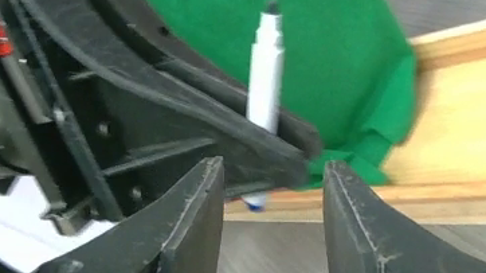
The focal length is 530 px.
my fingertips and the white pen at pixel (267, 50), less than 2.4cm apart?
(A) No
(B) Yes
(A)
